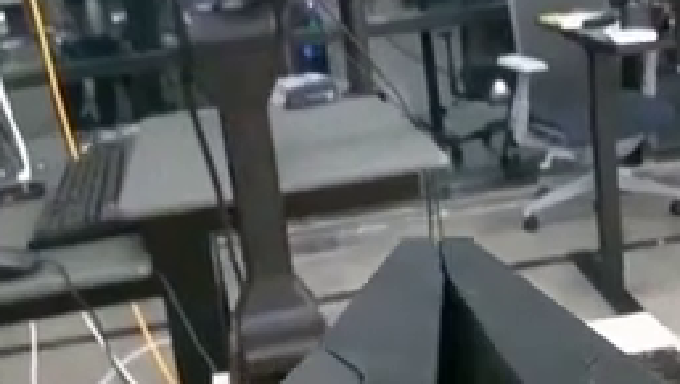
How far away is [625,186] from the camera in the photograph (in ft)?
11.810

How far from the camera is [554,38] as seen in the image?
3.383 meters

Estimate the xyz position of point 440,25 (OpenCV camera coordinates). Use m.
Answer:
(0.464, -0.768, 3.885)

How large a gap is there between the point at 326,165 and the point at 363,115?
0.931 feet

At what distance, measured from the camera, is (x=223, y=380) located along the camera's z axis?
1075mm

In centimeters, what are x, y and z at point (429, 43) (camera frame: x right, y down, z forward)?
(41.7, -68.7, 391.2)

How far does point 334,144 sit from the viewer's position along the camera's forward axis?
4.529ft

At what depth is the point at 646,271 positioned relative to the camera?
10.011ft

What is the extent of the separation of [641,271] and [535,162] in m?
0.753

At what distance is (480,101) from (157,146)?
2.687m

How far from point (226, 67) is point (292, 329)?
0.223m

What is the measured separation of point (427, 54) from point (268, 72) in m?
3.318

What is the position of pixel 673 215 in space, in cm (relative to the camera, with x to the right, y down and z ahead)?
(135.6, 9.3, 346.1)

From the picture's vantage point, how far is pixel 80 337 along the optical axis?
2.968 meters

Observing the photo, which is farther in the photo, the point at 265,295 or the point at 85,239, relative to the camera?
the point at 85,239

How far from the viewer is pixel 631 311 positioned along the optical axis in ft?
9.148

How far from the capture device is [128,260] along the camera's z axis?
1.234m

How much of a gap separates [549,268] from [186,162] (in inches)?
81.32

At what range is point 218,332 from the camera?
121.4 centimetres
